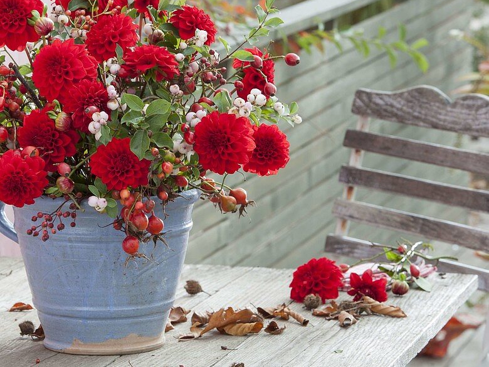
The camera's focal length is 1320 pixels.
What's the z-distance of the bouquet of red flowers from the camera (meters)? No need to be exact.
1.5
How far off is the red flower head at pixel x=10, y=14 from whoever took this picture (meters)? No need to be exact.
1.5
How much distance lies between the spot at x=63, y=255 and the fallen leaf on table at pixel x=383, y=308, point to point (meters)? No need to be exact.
0.4
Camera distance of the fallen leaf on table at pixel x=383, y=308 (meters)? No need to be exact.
1.7
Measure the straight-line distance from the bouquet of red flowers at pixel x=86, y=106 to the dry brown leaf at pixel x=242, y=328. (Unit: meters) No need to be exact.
0.4
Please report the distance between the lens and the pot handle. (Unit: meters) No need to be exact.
1.7
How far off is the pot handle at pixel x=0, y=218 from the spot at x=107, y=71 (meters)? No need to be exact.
0.3
